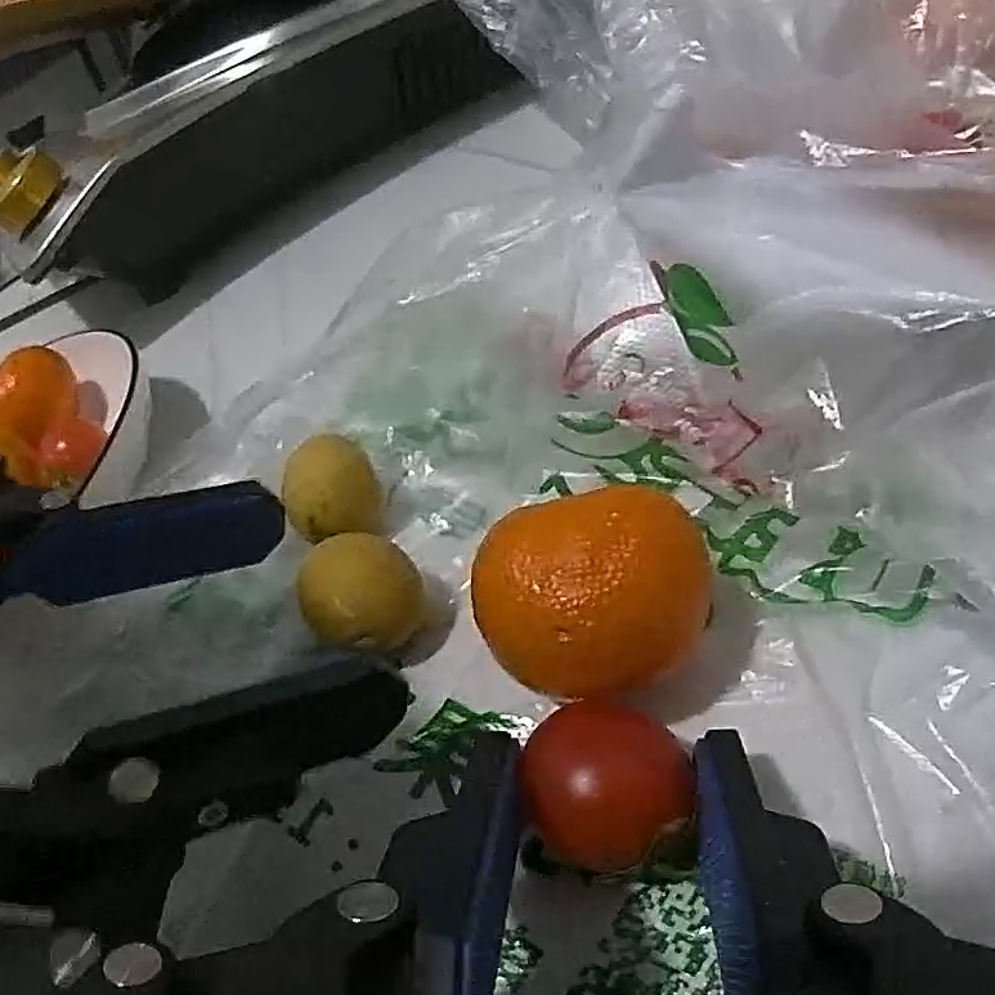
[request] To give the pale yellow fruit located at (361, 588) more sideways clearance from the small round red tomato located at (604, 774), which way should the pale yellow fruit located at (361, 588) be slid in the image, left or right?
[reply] left
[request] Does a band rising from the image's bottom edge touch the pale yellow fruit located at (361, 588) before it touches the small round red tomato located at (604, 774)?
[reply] no
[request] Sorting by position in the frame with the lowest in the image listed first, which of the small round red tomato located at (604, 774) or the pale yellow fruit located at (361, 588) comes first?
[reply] the small round red tomato
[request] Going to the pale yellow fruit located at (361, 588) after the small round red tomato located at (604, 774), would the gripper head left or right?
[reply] left
